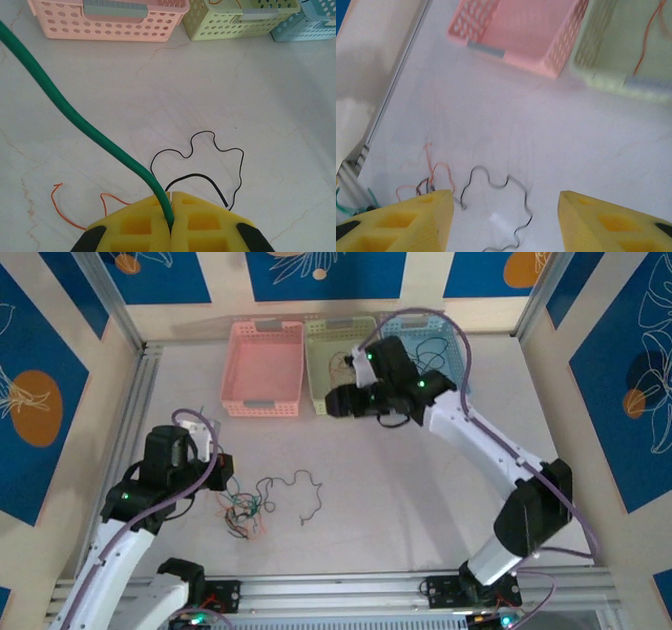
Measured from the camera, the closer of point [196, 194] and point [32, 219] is point [32, 219].
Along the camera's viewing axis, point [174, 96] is 34 cm out.
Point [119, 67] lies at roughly 32 cm from the camera.
